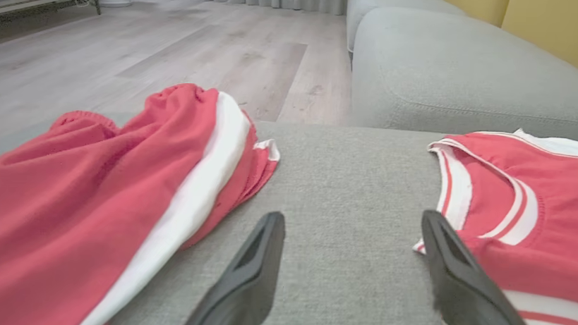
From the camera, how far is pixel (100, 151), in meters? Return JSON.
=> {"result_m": 0.199}
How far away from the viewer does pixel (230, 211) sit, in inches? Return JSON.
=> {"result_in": 8.6}
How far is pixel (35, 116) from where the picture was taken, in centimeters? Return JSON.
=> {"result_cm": 123.4}
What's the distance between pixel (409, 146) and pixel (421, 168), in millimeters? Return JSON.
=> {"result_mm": 50}
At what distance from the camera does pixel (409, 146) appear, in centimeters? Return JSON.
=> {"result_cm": 32.2}
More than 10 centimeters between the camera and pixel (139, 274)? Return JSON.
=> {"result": true}
